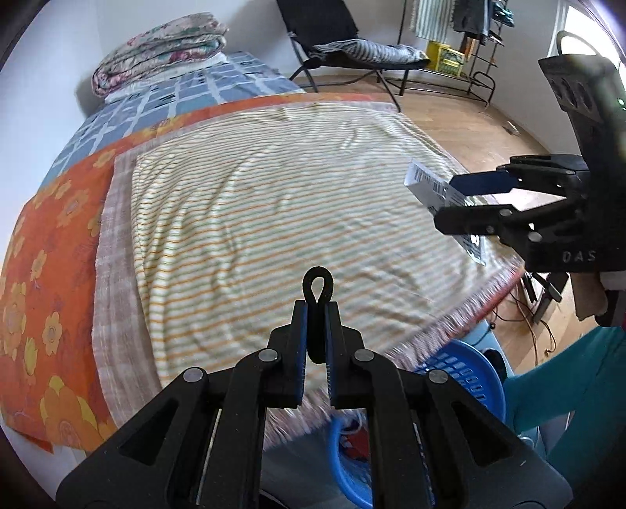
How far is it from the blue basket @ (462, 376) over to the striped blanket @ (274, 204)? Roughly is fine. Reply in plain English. Roughly 37 cm.
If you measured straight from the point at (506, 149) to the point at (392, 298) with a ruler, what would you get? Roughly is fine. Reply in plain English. Best guess: 186 cm.
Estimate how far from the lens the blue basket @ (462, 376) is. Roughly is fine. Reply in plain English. Its depth is about 28 cm.
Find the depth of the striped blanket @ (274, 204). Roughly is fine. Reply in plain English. Close to 29 cm.
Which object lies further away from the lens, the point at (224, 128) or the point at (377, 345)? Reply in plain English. Looks like the point at (224, 128).
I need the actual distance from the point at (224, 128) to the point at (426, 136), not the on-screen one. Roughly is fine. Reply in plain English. About 43 cm.
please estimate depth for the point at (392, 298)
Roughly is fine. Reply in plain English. 24 cm from the camera.
